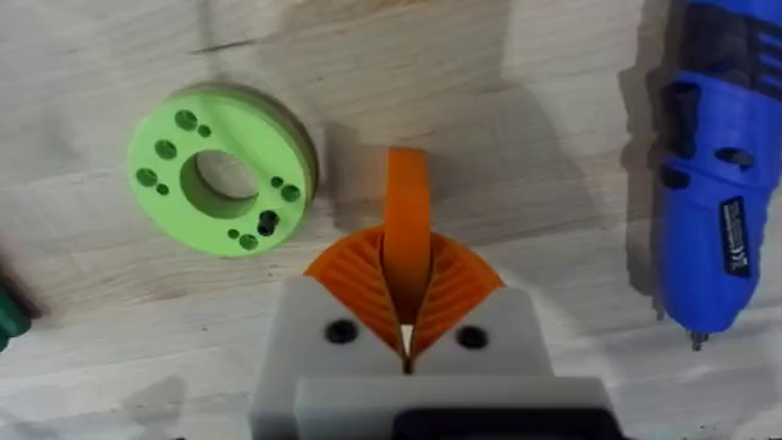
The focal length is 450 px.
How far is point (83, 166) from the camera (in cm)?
23.5
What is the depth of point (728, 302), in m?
0.235
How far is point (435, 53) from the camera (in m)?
0.211
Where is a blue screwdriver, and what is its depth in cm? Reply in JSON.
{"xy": [723, 95], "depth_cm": 18.9}
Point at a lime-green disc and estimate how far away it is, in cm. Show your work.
Location: (224, 120)
Endpoints: (128, 162), (315, 180)
Span in the image = √((315 − 128)² + (180 − 162)²) = 188 px
True span ≈ 8.8 cm
Distance = focal length × true span ÷ span in the image = 450 × 8.8 ÷ 188 = 21.1 cm
